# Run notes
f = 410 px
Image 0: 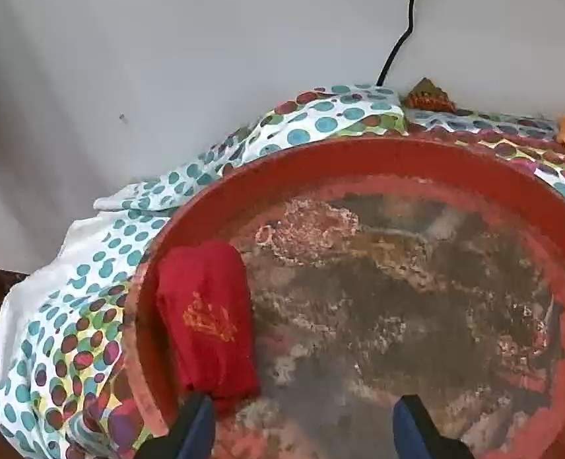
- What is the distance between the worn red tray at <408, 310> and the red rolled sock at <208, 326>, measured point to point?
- 126 millimeters
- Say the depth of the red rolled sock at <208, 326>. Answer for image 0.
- 198 millimeters
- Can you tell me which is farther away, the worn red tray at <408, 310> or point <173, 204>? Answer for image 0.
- point <173, 204>
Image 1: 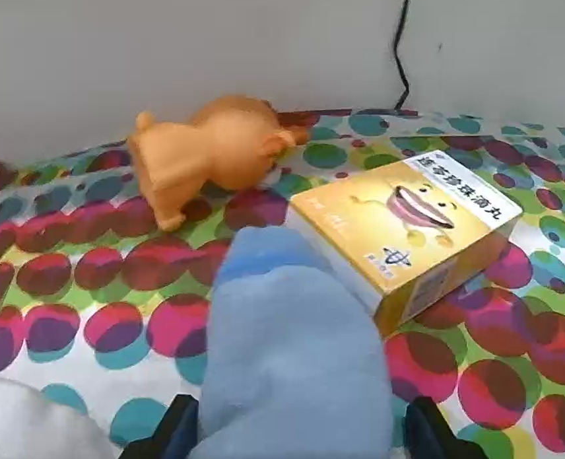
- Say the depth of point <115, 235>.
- 186 millimeters
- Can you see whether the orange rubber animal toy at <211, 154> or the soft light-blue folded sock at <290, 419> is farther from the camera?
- the orange rubber animal toy
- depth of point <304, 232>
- 138 millimeters
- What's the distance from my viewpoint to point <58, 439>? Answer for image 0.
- 345 millimeters
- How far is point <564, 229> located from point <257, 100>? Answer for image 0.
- 452 millimeters
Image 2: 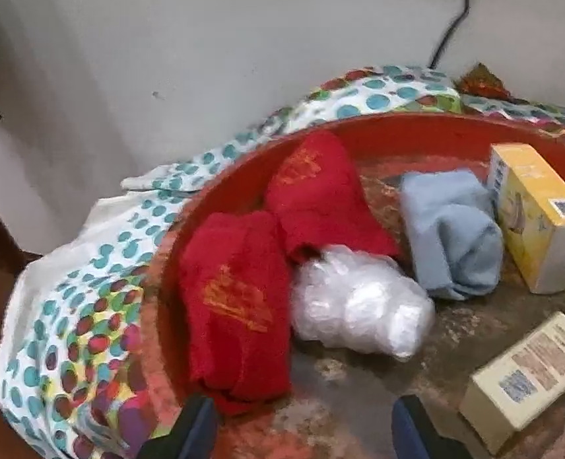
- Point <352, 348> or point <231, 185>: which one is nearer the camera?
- point <352, 348>
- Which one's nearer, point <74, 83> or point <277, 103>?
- point <277, 103>
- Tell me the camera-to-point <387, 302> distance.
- 166 millimeters
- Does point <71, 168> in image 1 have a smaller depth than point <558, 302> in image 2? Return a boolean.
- false
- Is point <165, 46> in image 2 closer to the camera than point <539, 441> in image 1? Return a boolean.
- false
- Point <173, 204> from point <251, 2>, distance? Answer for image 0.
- 325 millimeters
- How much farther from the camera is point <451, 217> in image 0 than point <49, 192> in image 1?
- 92 millimeters
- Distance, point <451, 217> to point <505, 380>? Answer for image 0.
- 151 millimeters
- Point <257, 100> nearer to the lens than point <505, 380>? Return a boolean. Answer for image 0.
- false
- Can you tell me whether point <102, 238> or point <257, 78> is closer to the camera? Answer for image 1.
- point <102, 238>
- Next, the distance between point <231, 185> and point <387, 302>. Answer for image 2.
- 142 millimeters
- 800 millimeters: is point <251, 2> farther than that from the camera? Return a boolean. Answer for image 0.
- false
